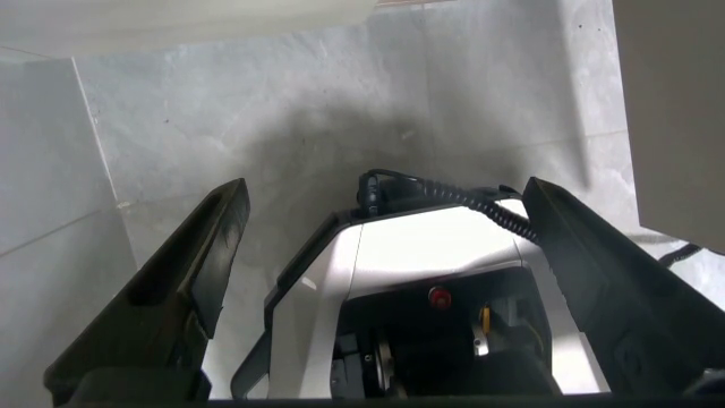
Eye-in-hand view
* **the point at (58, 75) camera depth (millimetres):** 500
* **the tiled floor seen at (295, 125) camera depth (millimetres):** 607
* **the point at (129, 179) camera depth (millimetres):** 604
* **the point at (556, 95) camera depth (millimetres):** 647
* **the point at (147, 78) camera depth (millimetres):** 551
